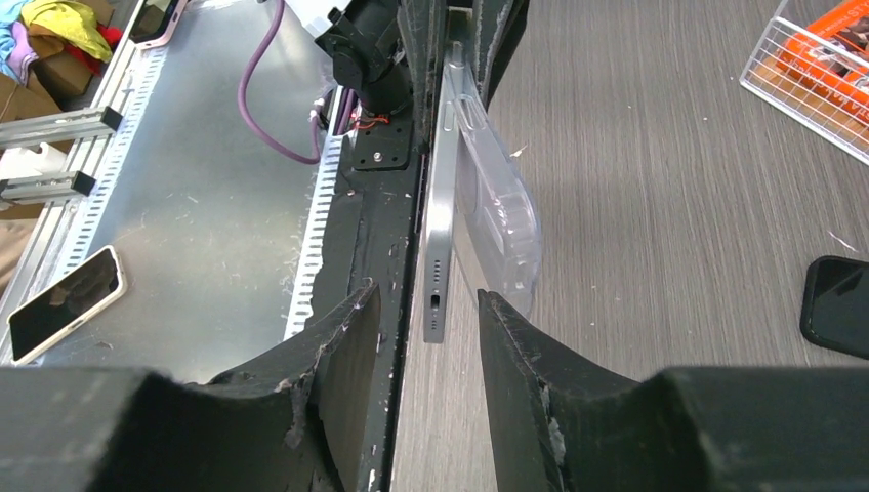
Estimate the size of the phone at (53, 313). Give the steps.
Real size ≈ 16.5 cm
Endpoints: (12, 344), (120, 265)
Size in the image = sqrt((120 - 12)^2 + (344 - 265)^2) = 134 px
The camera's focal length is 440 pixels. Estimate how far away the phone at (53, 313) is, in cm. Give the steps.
Depth = focal length * real size / size in the image = 440 * 16.5 / 134 = 54.2 cm
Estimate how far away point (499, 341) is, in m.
0.10
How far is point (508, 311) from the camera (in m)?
0.12
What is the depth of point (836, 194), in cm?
38.4
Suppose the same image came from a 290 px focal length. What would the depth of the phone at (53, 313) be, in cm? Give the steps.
Depth = focal length * real size / size in the image = 290 * 16.5 / 134 = 35.7 cm
